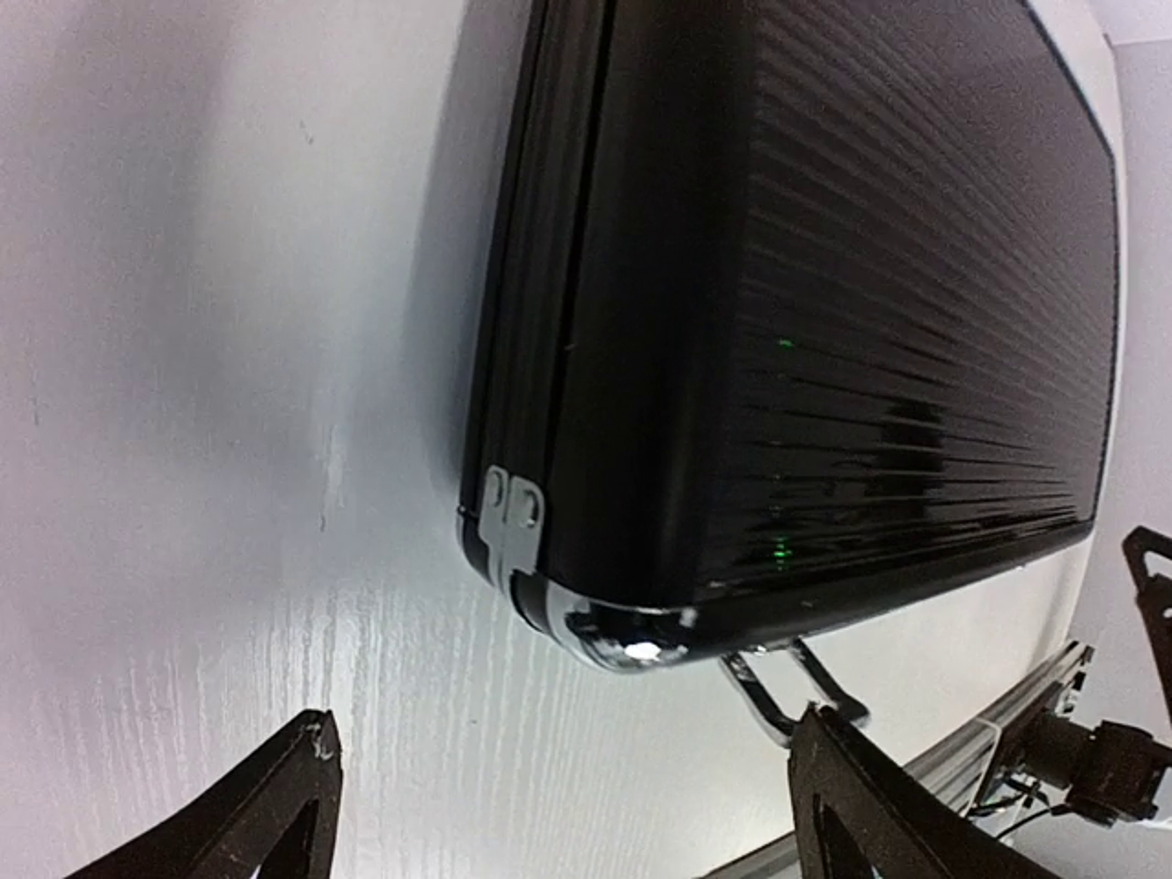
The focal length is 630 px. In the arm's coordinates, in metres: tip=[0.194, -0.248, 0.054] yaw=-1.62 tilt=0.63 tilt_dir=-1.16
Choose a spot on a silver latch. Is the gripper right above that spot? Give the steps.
Silver latch: at (510, 508)
Going straight down, the gripper lands at: (440, 625)
Offset right in the picture ≈ 0.001 m
Offset up in the picture ≈ 0.038 m
Picture right, in the arm's axes = (cos(yaw), sin(yaw)) = (cos(-1.62), sin(-1.62)) = (-0.049, -0.999)
Picture up, in the arm's axes = (-sin(yaw), cos(yaw)) = (0.999, -0.049)
Move = offset right · picture right + offset up · picture up = 0.001 · (-0.049, -0.999) + 0.038 · (0.999, -0.049) = (0.038, -0.003) m
Goal = tip + move = (0.194, -0.248) + (0.038, -0.003) = (0.232, -0.251) m
Distance to move = √(0.038² + (-0.003)²) = 0.038 m
Lined up (within 0.02 m)? 0.038 ≥ 0.02, so no
